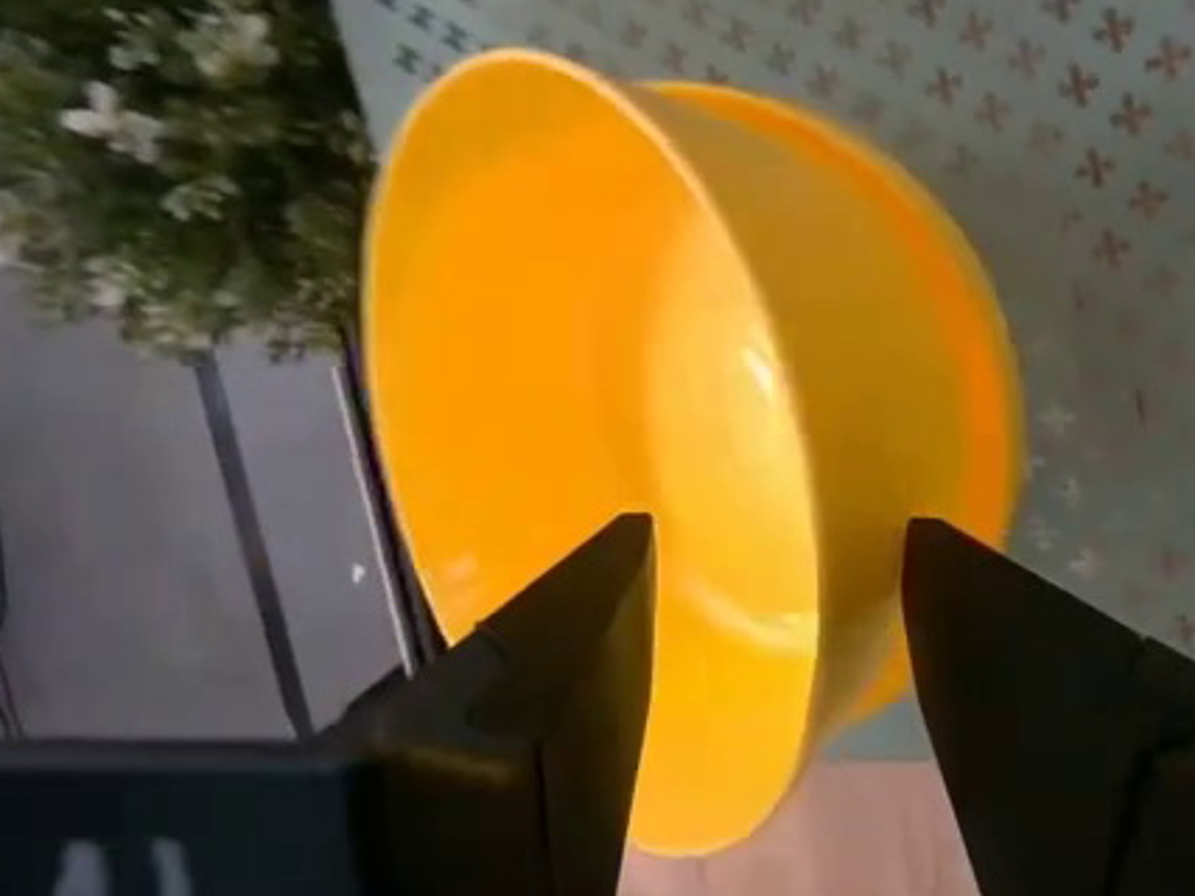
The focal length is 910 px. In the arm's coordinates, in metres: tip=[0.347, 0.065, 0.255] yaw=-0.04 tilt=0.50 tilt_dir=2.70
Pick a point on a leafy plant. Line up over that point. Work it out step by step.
Leafy plant: pixel (110, 130)
Going straight down, the gripper lands at: (966, 430)
Offset right in the image ≈ -0.206 m
Offset up in the image ≈ 0.071 m
Image right, in the arm's axes = (cos(yaw), sin(yaw)) = (cos(-0.04), sin(-0.04)) = (0.999, -0.040)
Image up, in the arm's axes = (-sin(yaw), cos(yaw)) = (0.040, 0.999)
Move = offset right × image right + offset up × image up = -0.206 × (0.999, -0.040) + 0.071 × (0.040, 0.999) = (-0.203, 0.079) m
Target = tip + move = (0.347, 0.065) + (-0.203, 0.079) = (0.144, 0.144) m
Length of the move = √((-0.203)² + 0.079²) = 0.218 m
Lined up already (within 0.02 m)? 0.218 ≥ 0.02, so no
